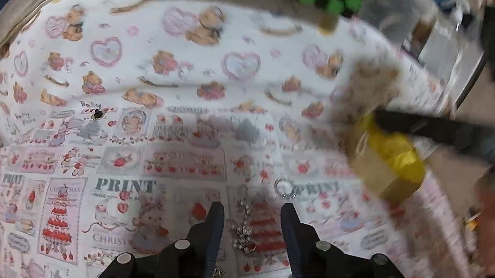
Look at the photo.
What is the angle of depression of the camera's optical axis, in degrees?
44°.

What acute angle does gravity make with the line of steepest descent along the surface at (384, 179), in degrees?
1°.

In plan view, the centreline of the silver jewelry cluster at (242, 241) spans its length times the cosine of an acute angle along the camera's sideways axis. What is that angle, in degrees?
84°.

